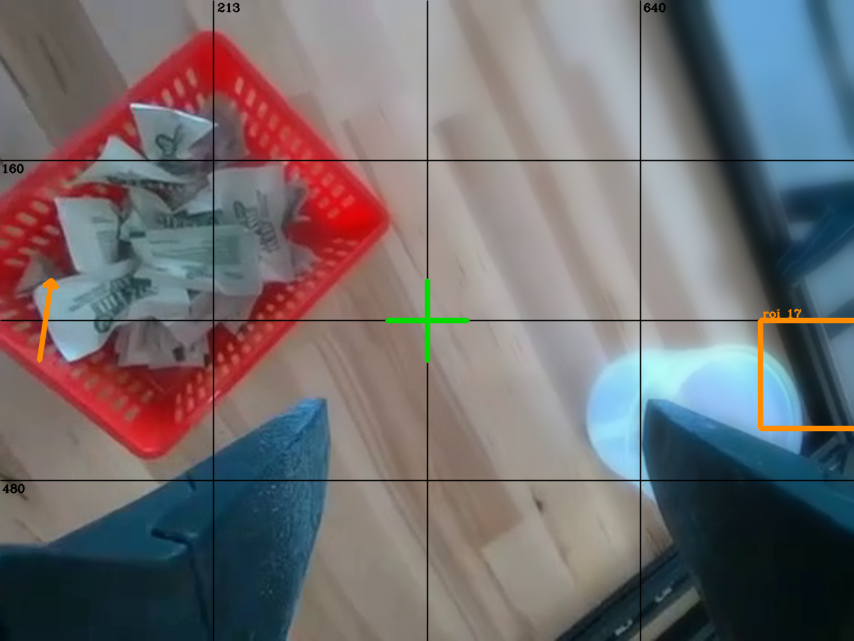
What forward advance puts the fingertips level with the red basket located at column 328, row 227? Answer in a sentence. Along the tool axis, the red basket located at column 328, row 227 sits beyond the tool tip by 214 mm.
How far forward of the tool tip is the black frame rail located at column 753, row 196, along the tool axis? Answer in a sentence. In the pointing direction, the distance still to close between the jaws and the black frame rail located at column 753, row 196 is 310 mm.
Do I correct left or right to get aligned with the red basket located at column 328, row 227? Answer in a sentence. The lateral correction needed for the red basket located at column 328, row 227 is to the left.
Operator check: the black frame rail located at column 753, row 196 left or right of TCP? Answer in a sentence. Aligning the TCP with the black frame rail located at column 753, row 196 requires a shift to the right.
